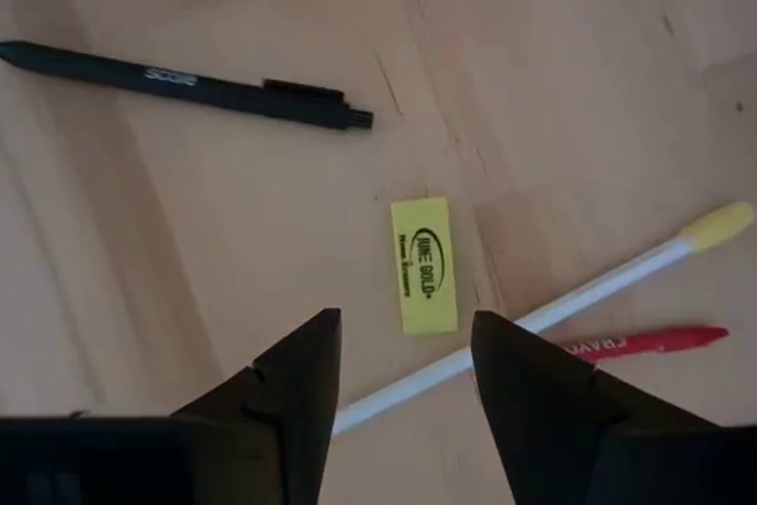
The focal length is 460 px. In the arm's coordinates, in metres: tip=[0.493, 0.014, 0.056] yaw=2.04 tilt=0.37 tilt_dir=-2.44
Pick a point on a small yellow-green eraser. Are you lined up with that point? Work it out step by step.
Small yellow-green eraser: pixel (422, 240)
Where the gripper would land: (416, 310)
Error right in the picture ≈ 0.001 m
Error up in the picture ≈ 0.025 m
Picture right, in the arm's axes = (cos(yaw), sin(yaw)) = (cos(2.04), sin(2.04)) = (-0.452, 0.892)
Picture up, in the arm's axes = (-sin(yaw), cos(yaw)) = (-0.892, -0.452)
Move = error right × picture right + error up × picture up = 0.001 × (-0.452, 0.892) + 0.025 × (-0.892, -0.452) = (-0.023, -0.010) m
Goal = tip + move = (0.493, 0.014) + (-0.023, -0.010) = (0.470, 0.004) m
Distance to move = √((-0.023)² + (-0.010)²) = 0.025 m
Lined up (within 0.02 m)? 0.025 ≥ 0.02, so no
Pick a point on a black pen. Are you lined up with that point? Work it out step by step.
Black pen: pixel (285, 100)
Where the gripper would land: (416, 310)
Error right in the picture ≈ -0.047 m
Error up in the picture ≈ 0.075 m
Picture right, in the arm's axes = (cos(yaw), sin(yaw)) = (cos(2.04), sin(2.04)) = (-0.452, 0.892)
Picture up, in the arm's axes = (-sin(yaw), cos(yaw)) = (-0.892, -0.452)
Move = error right × picture right + error up × picture up = -0.047 × (-0.452, 0.892) + 0.075 × (-0.892, -0.452) = (-0.046, -0.076) m
Goal = tip + move = (0.493, 0.014) + (-0.046, -0.076) = (0.447, -0.062) m
Distance to move = √((-0.046)² + (-0.076)²) = 0.089 m
Lined up (within 0.02 m)? 0.089 ≥ 0.02, so no
